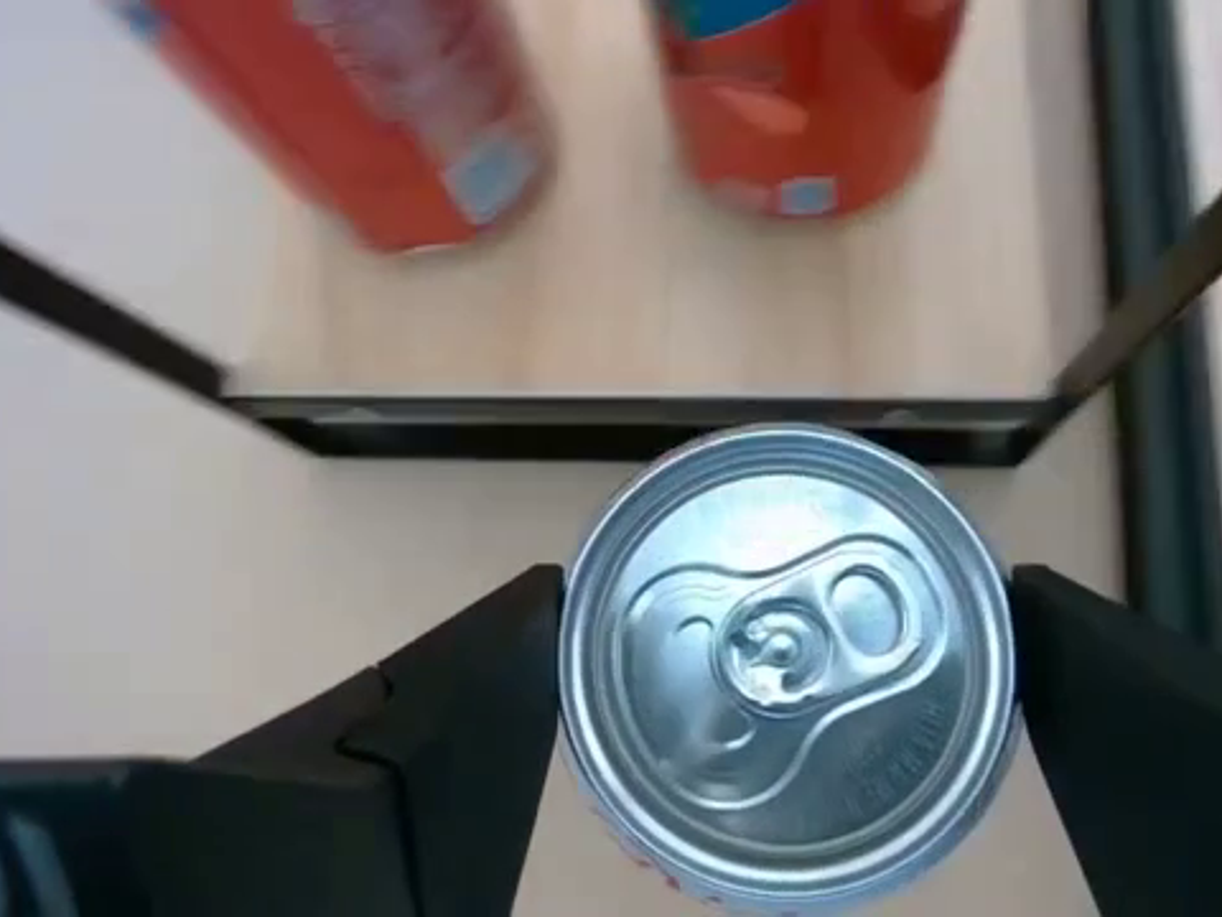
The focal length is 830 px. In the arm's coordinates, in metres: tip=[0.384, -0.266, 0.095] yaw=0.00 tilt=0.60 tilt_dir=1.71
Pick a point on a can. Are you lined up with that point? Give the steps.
Can: pixel (787, 678)
Spot straight below the gripper: (788, 602)
Error right in the image ≈ 0.000 m
Error up in the image ≈ -0.010 m
Image right, in the arm's axes = (cos(yaw), sin(yaw)) = (cos(0.00), sin(0.00)) = (1.000, 0.000)
Image up, in the arm's axes = (-sin(yaw), cos(yaw)) = (0.000, 1.000)
Move = error right * image right + error up * image up = 0.000 * (1.000, 0.000) + (-0.010) * (0.000, 1.000) = (0.000, -0.010) m
New position = tip + move = (0.384, -0.266) + (0.000, -0.010) = (0.384, -0.276) m
Distance to move = sqrt(0.000^2 + (-0.010)^2) = 0.010 m
Lined up (within 0.02 m)? 0.010 < 0.02, so yes
